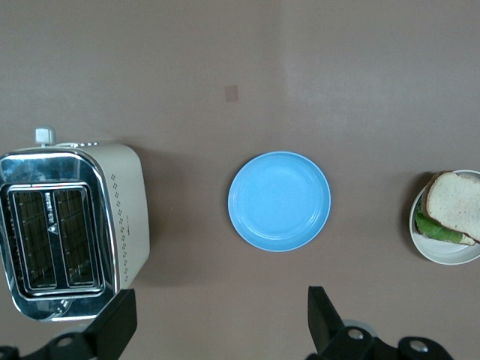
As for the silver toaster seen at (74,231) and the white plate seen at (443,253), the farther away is the white plate.
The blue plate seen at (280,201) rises 0.018 metres from the table.
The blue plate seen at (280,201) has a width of 0.198 metres.
